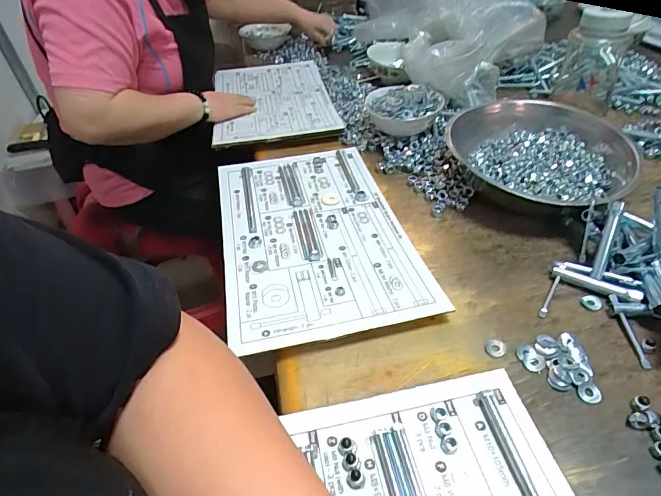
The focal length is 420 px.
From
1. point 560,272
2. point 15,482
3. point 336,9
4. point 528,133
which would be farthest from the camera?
point 336,9

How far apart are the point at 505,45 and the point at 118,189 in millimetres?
870

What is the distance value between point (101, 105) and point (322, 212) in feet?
1.300

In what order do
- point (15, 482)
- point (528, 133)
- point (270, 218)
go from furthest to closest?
point (528, 133)
point (270, 218)
point (15, 482)

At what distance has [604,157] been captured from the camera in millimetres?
621

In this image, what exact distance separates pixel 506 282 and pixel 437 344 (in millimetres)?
126

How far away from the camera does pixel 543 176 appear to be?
580 mm

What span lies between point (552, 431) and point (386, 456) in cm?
14.8

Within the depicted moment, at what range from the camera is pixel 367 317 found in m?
0.449

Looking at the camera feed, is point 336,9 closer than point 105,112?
No

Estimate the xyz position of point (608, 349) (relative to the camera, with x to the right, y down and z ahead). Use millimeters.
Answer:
(278, 101, 421)

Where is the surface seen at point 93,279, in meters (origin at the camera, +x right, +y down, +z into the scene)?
(-0.142, 0.019, 0.253)

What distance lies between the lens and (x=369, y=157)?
0.723m

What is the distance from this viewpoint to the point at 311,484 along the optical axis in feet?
0.758

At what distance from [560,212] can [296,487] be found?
1.623 feet

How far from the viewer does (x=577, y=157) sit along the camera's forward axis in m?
0.619

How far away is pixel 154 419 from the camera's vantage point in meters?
0.250

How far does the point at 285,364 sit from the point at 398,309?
13.3 centimetres

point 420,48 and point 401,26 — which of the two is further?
point 401,26

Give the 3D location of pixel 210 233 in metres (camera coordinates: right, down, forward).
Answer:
(-0.264, -0.032, 0.928)

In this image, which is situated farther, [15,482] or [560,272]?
[560,272]

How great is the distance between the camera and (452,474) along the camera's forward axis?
1.118ft

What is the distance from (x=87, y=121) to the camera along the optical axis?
0.676 meters
